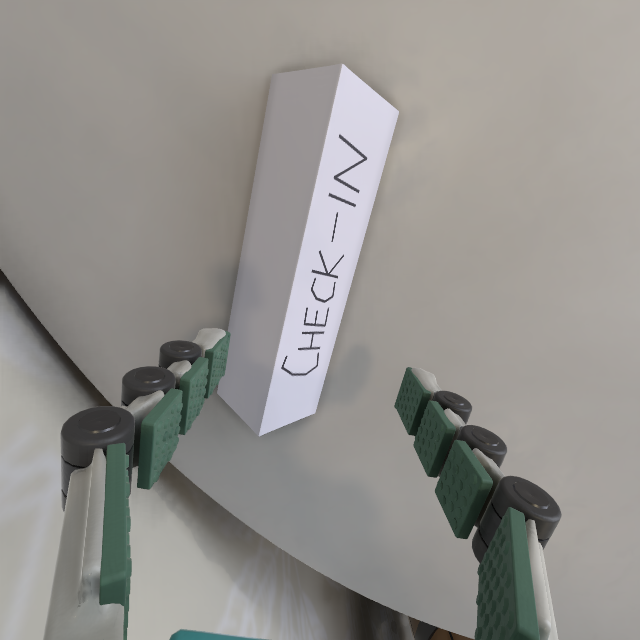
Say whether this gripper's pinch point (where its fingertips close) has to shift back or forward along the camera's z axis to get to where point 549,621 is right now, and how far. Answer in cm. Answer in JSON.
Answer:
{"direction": "back", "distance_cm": 8.8}

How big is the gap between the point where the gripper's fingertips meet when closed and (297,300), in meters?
0.065

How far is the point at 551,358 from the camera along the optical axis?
0.252 meters

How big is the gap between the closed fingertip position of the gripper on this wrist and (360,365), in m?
0.109

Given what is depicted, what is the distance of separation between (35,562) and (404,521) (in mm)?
266

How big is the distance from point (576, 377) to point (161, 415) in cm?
29.5

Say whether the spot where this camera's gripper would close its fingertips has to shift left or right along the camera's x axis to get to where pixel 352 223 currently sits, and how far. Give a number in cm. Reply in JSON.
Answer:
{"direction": "right", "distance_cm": 2.2}

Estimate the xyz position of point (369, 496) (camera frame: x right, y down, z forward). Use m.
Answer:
(0.043, 0.154, 0.289)

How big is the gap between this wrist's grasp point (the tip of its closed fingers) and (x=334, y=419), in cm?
12.9

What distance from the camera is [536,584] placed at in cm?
6.5

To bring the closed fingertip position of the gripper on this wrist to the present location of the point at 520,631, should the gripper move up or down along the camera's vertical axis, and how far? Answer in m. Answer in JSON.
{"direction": "down", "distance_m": 0.025}

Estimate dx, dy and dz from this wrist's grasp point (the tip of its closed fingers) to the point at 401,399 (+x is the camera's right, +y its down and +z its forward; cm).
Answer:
(4.1, 1.0, 1.1)

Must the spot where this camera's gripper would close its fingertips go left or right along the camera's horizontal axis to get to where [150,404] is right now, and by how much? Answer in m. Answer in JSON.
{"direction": "left", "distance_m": 0.046}

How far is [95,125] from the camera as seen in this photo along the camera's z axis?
19.9 centimetres

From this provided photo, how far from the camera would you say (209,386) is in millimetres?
135

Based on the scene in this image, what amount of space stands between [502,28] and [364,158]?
0.106 m

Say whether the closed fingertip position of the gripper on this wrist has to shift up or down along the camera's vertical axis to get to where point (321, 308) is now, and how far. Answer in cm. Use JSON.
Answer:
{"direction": "up", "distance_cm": 3.6}

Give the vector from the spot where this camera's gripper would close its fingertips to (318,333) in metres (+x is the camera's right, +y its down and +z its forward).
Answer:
(0.001, -0.019, 0.078)

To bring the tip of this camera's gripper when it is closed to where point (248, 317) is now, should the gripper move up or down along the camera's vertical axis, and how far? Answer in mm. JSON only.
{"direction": "up", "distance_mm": 30}

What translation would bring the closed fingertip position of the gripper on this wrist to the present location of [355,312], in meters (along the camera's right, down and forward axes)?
(0.027, -0.033, 0.091)
